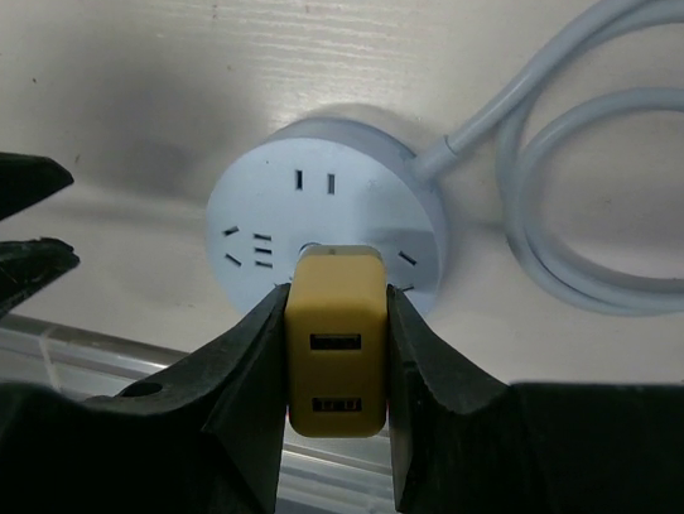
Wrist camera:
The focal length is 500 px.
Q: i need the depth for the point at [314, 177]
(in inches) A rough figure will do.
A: Somewhere near 7 inches.
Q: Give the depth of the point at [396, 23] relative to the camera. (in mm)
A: That's 179 millimetres.
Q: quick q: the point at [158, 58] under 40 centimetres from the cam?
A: Yes
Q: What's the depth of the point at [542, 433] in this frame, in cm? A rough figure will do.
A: Looks like 4 centimetres.
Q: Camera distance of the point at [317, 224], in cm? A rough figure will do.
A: The camera is 19 centimetres from the point at [317, 224].
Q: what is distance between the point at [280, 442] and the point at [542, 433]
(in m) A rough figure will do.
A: 0.11 metres or so.
